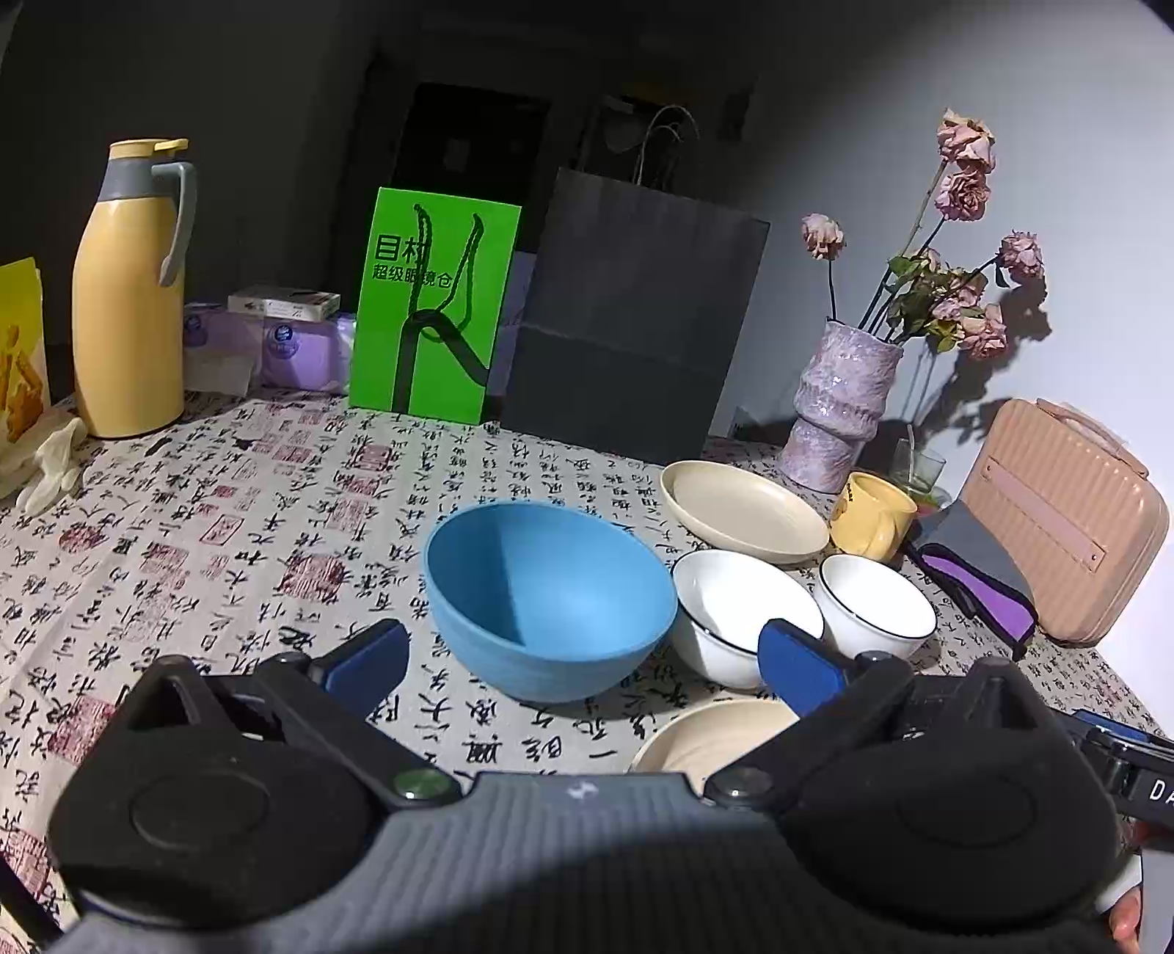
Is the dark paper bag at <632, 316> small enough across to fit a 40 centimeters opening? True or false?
True.
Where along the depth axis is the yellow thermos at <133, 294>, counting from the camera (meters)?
Roughly 0.393 meters.
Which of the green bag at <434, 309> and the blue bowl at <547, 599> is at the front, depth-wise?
The blue bowl.
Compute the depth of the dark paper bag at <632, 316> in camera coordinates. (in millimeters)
Roughly 647 millimeters.
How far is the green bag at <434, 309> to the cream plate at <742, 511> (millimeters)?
Roughly 449 millimeters.
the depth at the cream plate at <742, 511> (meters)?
Roughly 0.647 meters.
